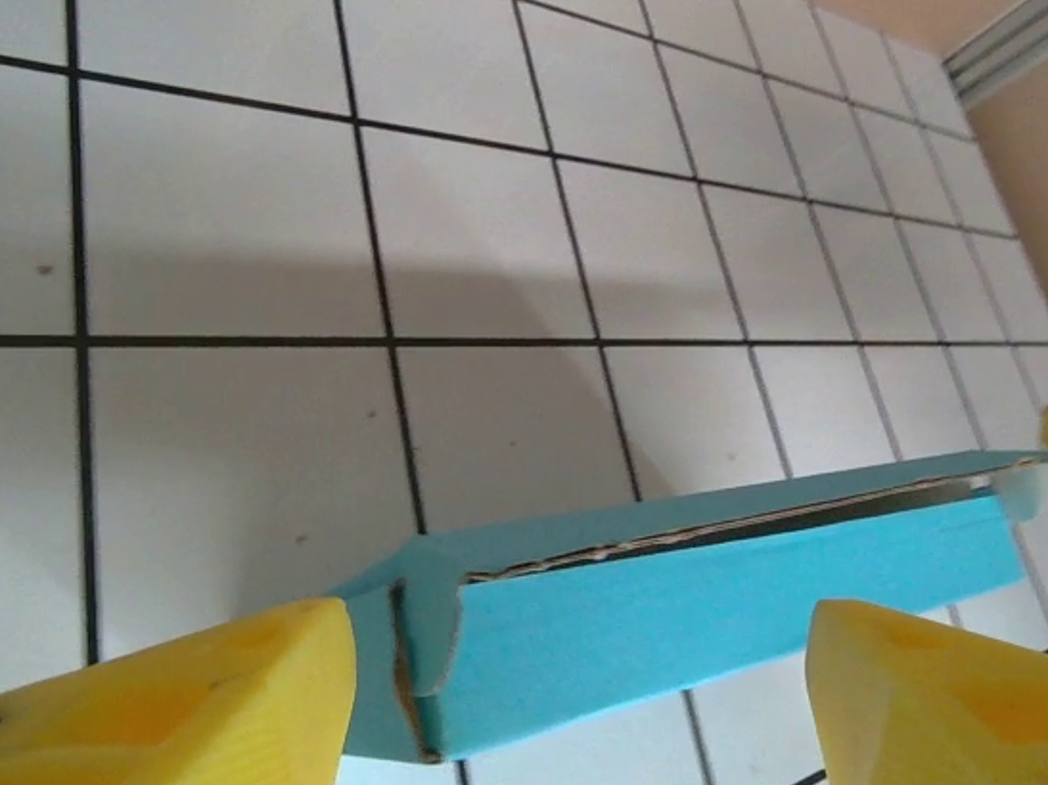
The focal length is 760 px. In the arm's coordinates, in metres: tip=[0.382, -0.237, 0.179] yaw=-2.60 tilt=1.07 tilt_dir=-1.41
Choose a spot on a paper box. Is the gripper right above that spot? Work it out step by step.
Paper box: pixel (508, 632)
Where the gripper would land: (389, 676)
Gap right in the image ≈ 0.016 m
Gap up in the image ≈ 0.007 m
Image right, in the arm's axes = (cos(yaw), sin(yaw)) = (cos(-2.60), sin(-2.60)) = (-0.857, -0.516)
Image up, in the arm's axes = (-sin(yaw), cos(yaw)) = (0.516, -0.857)
Move = gap right * image right + gap up * image up = 0.016 * (-0.857, -0.516) + 0.007 * (0.516, -0.857) = (-0.010, -0.014) m
New position = tip + move = (0.382, -0.237) + (-0.010, -0.014) = (0.372, -0.251) m
Length of the move = sqrt((-0.010)^2 + (-0.014)^2) = 0.017 m
Lined up (within 0.02 m)? 0.017 < 0.02, so yes
